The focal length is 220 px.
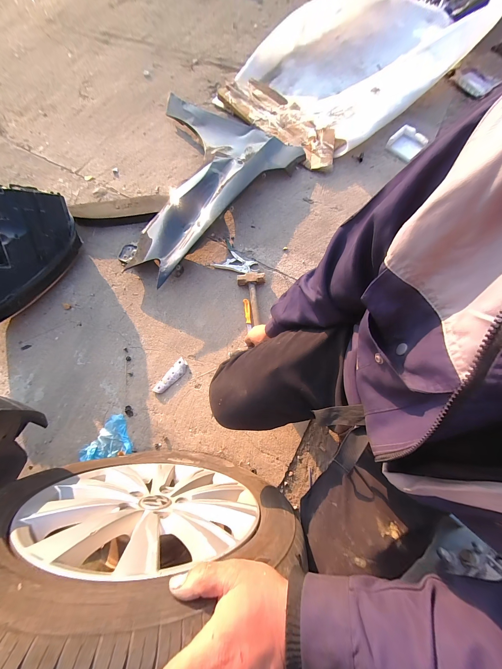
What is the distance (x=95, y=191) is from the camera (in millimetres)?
1037

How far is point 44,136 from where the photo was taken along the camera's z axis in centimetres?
116.0

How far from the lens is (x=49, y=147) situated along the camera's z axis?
1133mm

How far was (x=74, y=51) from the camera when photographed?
140.0cm

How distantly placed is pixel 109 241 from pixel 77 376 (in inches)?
22.62

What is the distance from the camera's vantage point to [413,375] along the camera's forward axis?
218 mm

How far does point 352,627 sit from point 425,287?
332 millimetres

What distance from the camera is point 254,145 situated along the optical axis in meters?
0.994

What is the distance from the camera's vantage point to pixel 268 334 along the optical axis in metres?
0.640

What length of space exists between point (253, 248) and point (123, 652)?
1.011 metres

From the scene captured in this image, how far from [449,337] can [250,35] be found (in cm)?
239.1

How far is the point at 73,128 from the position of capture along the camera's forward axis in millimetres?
1193

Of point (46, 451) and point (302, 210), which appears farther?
point (302, 210)

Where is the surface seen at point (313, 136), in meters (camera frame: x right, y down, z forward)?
(0.307, -0.974, 1.085)

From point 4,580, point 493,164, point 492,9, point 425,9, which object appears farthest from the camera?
point 425,9

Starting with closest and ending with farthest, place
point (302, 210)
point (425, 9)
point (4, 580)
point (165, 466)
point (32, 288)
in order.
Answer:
point (4, 580), point (165, 466), point (32, 288), point (302, 210), point (425, 9)

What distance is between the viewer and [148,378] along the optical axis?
2.563 ft

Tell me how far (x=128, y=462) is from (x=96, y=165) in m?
1.353

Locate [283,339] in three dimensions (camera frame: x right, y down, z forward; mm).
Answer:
(75, 11, 503)

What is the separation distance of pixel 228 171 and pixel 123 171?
1.805 feet

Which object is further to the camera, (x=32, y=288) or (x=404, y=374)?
(x=32, y=288)

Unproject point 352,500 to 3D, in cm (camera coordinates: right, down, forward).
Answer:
(18.9, 31.0, 41.2)

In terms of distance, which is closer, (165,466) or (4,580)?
(4,580)
